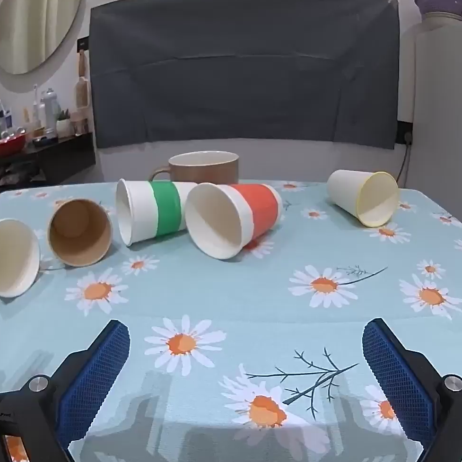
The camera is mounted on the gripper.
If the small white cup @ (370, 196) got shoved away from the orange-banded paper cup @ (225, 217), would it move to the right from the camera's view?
yes
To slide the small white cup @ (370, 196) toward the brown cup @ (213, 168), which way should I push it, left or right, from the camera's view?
left
